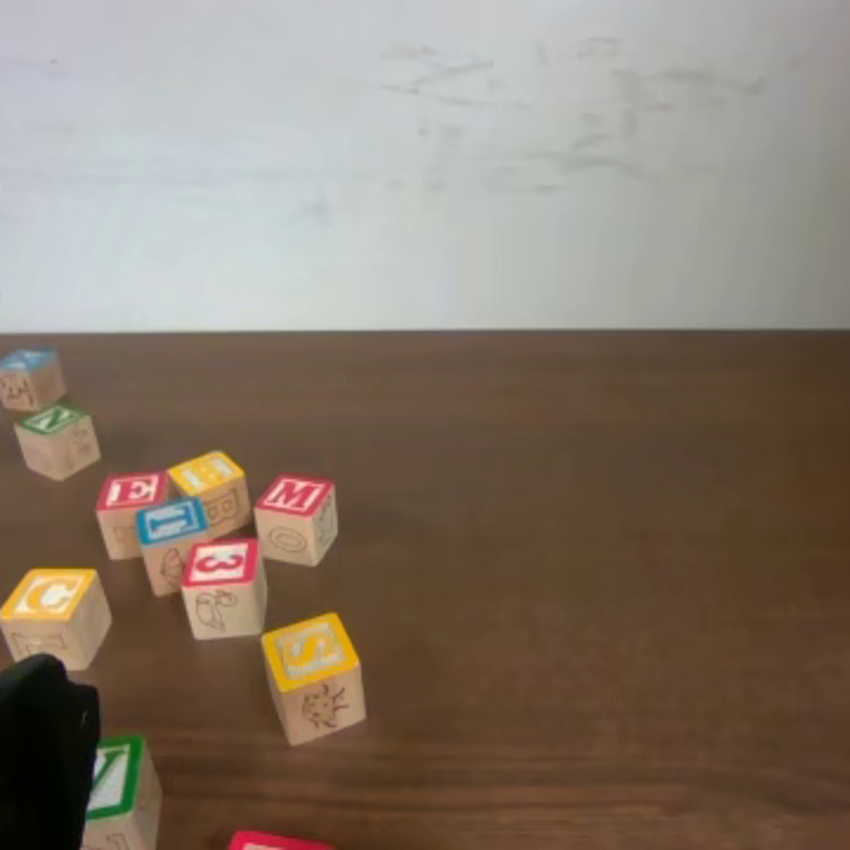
the wooden block located at (296, 515) real width	3.9 cm
the yellow block located at (310, 652) est. width	3.0 cm
farther item, the yellow block located at (310, 652) vs the wooden block located at (296, 515)	The wooden block
